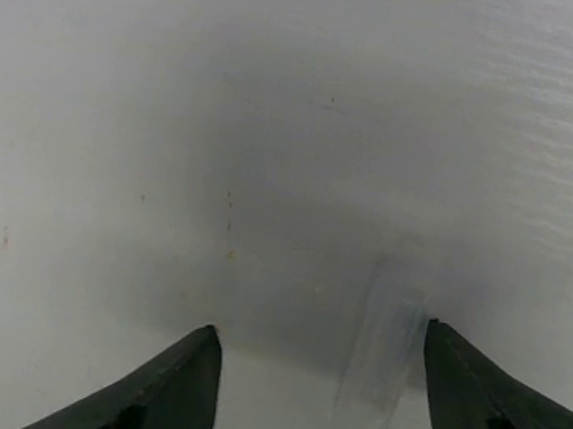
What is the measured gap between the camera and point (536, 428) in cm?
8.0

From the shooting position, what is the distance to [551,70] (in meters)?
0.125

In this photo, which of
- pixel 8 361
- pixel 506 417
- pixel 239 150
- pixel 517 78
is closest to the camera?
pixel 506 417

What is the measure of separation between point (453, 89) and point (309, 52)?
0.033 metres

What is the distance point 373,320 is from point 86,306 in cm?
7.9

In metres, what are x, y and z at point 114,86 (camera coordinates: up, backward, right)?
(0.030, -0.155, -0.041)

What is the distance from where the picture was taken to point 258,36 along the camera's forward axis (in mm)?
142

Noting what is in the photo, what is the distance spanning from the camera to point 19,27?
0.158m

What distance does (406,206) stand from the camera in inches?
5.54

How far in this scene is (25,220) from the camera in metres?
0.172

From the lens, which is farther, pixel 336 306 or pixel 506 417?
pixel 336 306

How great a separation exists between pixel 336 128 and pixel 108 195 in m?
0.062

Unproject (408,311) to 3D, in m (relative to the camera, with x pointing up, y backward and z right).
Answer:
(-0.023, -0.146, 0.030)

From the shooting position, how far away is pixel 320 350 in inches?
6.13

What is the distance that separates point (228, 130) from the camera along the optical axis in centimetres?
14.9

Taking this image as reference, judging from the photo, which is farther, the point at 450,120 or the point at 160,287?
the point at 160,287

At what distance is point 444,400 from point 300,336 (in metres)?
0.046

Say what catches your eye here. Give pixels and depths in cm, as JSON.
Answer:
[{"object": "small pale translucent scrap", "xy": [378, 356], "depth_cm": 15.1}]
